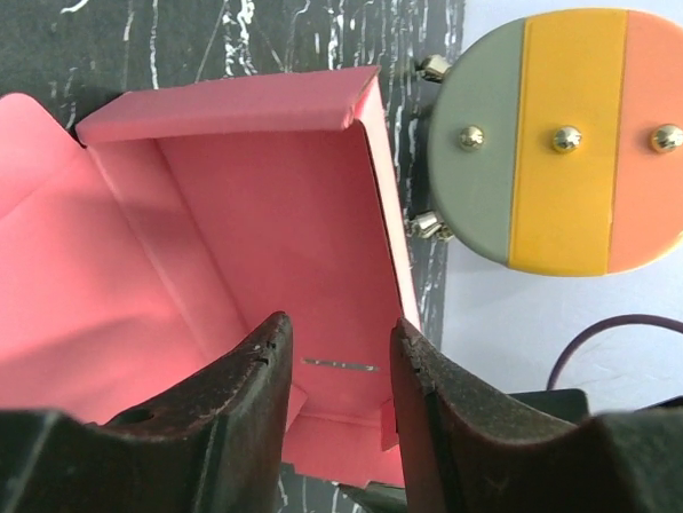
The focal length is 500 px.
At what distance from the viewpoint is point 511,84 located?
1.416 feet

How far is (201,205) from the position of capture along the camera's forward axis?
170 millimetres

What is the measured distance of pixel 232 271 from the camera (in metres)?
0.19

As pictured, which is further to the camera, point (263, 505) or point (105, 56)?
point (105, 56)

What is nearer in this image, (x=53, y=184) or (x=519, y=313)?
(x=53, y=184)

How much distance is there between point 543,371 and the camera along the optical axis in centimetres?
68.1

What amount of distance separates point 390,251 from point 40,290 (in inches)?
3.71

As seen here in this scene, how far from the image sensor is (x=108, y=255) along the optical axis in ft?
0.48

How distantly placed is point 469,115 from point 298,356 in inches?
12.69

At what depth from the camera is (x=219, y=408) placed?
0.254 feet

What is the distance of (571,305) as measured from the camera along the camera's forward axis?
669 mm

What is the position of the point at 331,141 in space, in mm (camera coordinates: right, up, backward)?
(-3, 31, -132)

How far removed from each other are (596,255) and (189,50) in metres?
0.36

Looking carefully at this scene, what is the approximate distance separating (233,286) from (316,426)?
7.6 centimetres

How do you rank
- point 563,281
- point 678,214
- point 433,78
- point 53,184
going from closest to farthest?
point 53,184, point 678,214, point 433,78, point 563,281

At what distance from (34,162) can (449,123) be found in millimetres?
387

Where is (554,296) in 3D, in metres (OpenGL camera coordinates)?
(0.293, -0.054, -0.676)

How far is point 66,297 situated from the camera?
0.437 ft

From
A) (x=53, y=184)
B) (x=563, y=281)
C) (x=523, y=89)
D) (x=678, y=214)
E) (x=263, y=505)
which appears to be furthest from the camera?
(x=563, y=281)

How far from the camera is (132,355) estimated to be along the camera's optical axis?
15.6 centimetres

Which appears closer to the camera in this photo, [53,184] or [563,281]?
[53,184]

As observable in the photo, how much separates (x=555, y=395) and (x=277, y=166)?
0.625ft

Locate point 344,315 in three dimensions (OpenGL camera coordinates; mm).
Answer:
(1, -21, -180)
